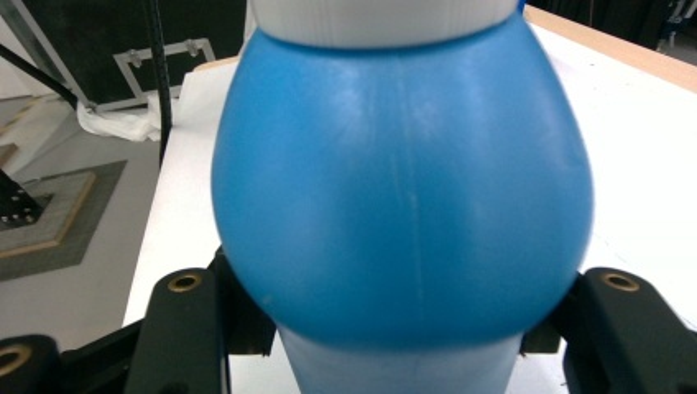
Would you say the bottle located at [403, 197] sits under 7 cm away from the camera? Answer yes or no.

yes

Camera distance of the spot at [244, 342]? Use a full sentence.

By my estimate, the spot at [244, 342] is 8 cm from the camera.

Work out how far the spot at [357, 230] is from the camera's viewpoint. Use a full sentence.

The spot at [357, 230] lies at roughly 5 cm from the camera.

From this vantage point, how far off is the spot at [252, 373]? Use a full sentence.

The picture puts the spot at [252, 373] at a depth of 19 cm.

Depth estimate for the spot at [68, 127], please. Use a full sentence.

Relative to the camera, the spot at [68, 127] sits at a depth of 195 cm.

